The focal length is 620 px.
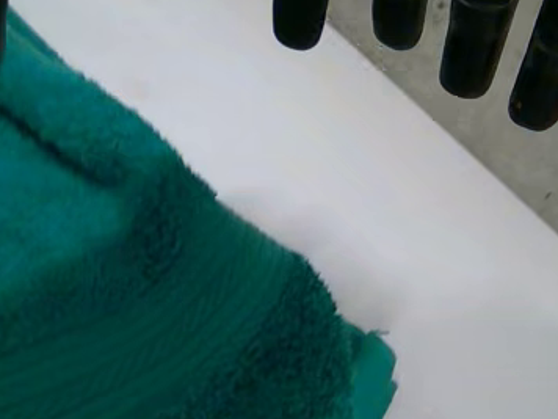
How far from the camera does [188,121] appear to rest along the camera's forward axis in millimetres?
309

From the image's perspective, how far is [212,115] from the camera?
32.6cm

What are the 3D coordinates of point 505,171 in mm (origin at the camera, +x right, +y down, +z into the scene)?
(208, -34, 573)

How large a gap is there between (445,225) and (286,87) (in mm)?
139

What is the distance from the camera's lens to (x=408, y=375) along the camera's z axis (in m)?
0.259

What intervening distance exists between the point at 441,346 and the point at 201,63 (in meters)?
0.206

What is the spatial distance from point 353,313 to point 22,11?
0.205m

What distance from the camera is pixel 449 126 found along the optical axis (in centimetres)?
58.7

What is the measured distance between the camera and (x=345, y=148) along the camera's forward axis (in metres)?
0.402

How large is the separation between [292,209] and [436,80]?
1.093 ft

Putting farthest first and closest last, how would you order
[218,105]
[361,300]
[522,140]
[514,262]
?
[522,140] > [514,262] > [218,105] > [361,300]

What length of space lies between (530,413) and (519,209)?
286mm

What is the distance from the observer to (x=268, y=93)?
0.392 m

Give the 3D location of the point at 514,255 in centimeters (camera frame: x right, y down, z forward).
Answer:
(17.2, 3.3, 45.0)

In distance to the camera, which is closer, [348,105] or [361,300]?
[361,300]

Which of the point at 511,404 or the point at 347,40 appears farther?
the point at 347,40

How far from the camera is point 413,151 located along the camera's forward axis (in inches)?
18.93

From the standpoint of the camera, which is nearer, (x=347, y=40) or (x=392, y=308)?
(x=392, y=308)

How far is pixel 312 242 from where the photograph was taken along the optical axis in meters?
0.293

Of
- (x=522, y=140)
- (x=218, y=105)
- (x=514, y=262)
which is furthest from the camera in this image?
(x=522, y=140)

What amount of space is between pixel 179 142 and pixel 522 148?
38.2 centimetres

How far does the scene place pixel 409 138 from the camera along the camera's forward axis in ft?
1.637

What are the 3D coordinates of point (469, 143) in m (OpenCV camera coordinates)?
(0.177, -0.060, 0.582)
